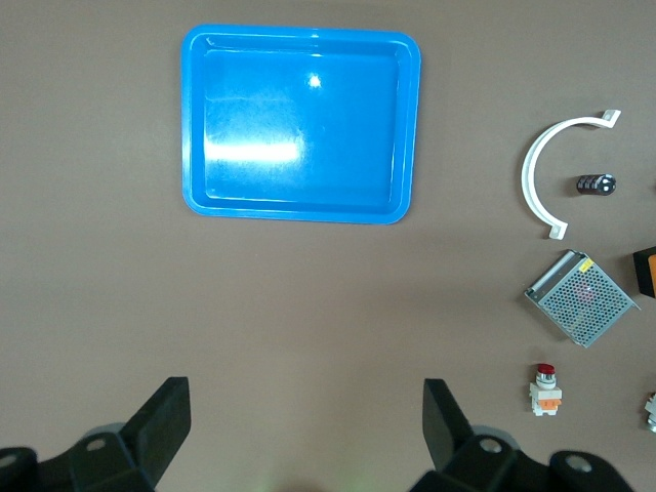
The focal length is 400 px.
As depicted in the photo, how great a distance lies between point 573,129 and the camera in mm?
585

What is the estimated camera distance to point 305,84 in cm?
57.9

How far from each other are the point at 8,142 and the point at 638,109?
3.086ft

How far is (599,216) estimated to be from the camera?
1.990ft

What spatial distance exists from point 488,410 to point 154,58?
762mm

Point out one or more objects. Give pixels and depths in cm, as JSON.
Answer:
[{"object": "table", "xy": [305, 425], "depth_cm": 67.1}]

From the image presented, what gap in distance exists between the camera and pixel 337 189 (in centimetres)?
60.4

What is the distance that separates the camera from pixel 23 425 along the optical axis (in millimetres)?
676

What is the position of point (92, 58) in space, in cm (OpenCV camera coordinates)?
(-34.9, -28.0, 57.6)

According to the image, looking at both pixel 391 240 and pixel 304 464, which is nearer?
pixel 391 240

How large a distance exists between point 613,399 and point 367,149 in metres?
0.581

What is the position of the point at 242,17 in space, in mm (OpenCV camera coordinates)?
(-127, -334, 565)

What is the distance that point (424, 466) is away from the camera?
0.682 metres

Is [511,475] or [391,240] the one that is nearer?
[511,475]

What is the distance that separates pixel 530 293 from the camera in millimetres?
614

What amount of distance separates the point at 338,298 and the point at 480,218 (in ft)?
0.826

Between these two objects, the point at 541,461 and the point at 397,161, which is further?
the point at 541,461

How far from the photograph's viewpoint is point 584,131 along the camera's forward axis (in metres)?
0.586
